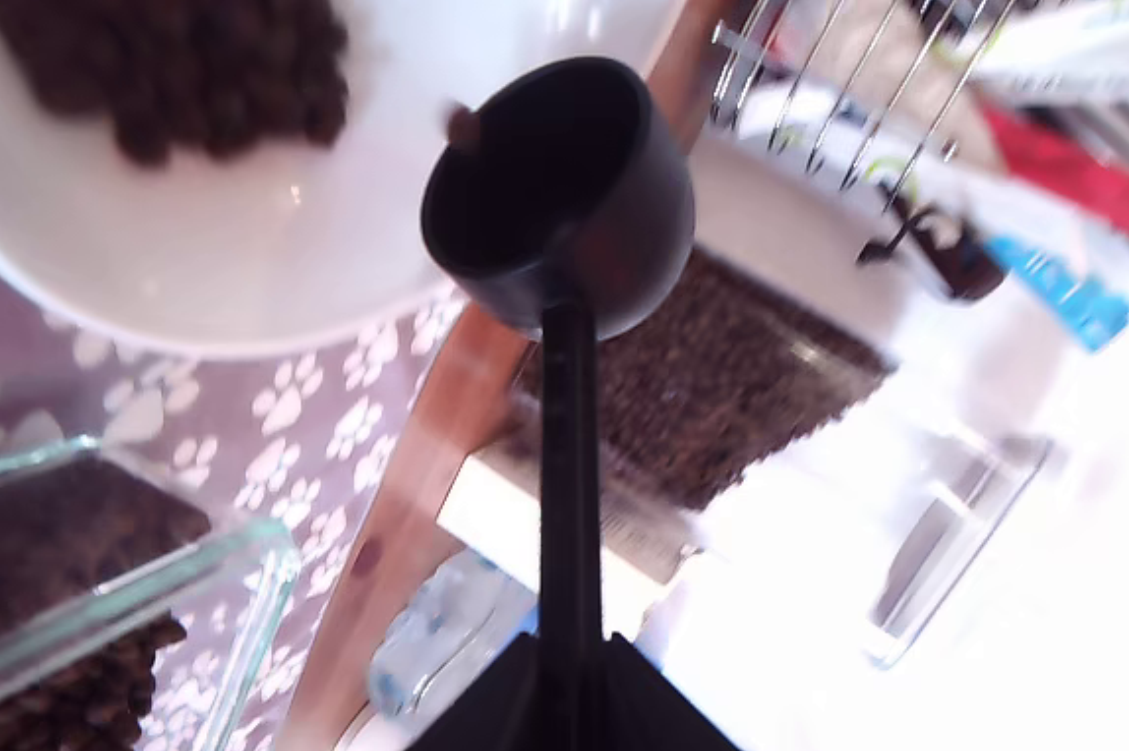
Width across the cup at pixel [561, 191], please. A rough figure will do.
42 mm.

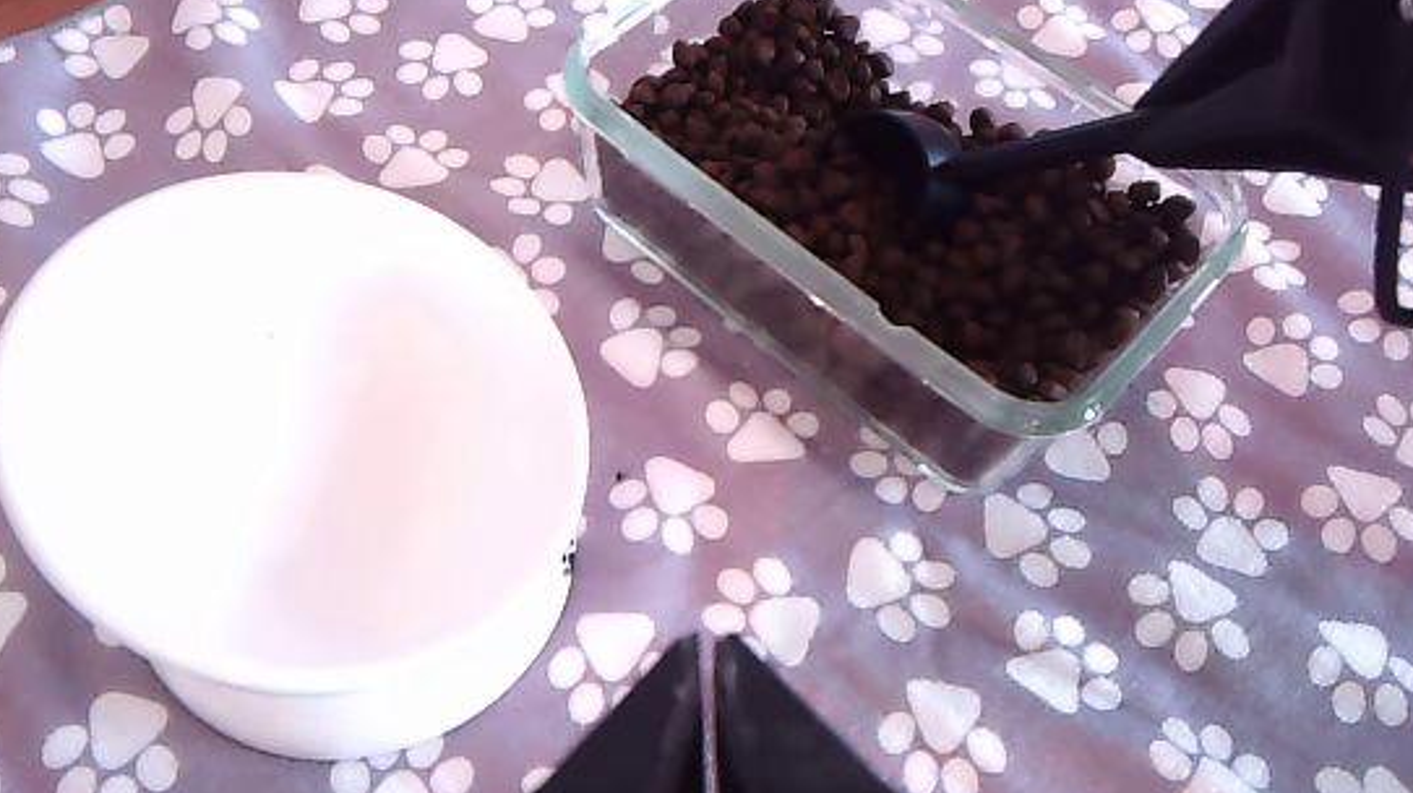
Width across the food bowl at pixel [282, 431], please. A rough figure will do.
149 mm.

